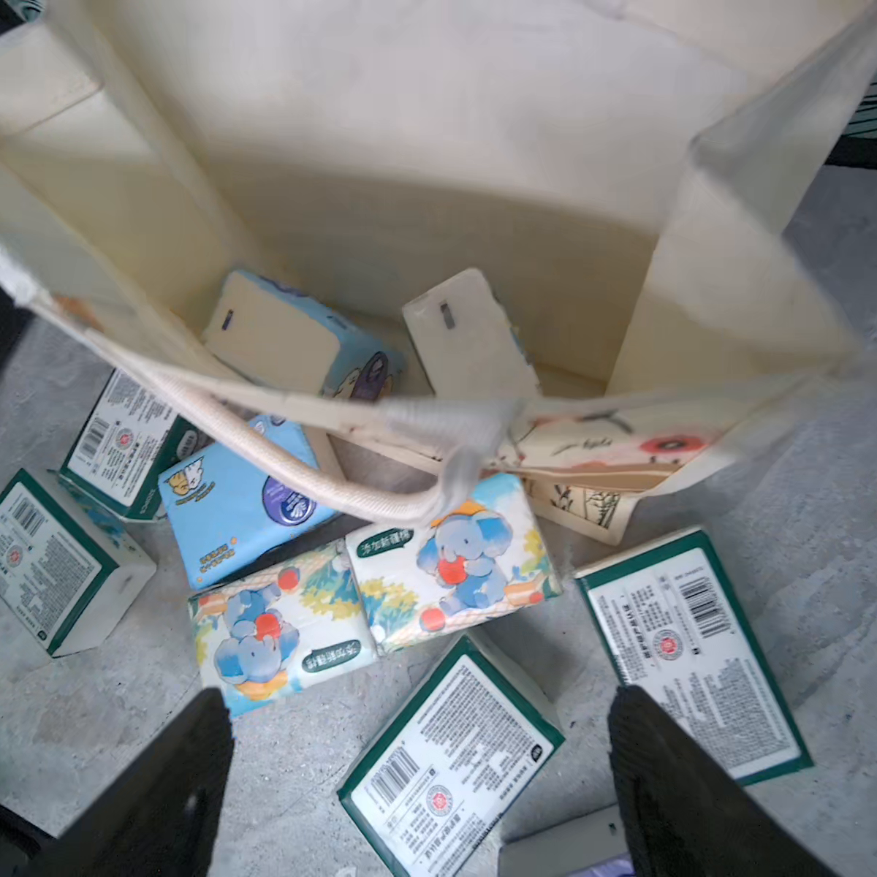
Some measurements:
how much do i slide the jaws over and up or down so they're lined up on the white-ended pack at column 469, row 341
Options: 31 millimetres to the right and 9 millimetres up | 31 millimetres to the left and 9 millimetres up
31 millimetres to the right and 9 millimetres up
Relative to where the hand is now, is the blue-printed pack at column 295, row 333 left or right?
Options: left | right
left
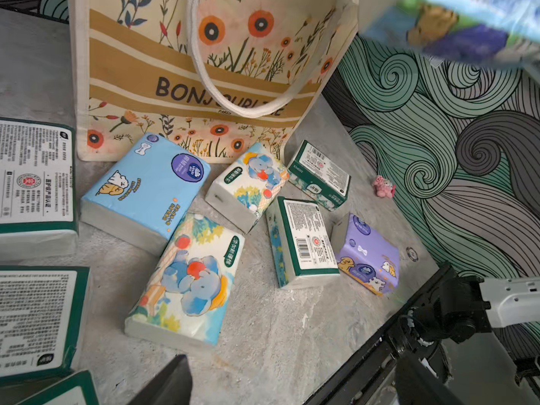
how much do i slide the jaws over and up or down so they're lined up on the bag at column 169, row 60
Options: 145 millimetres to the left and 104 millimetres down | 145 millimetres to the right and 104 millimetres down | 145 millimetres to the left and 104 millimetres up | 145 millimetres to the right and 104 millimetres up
145 millimetres to the left and 104 millimetres up
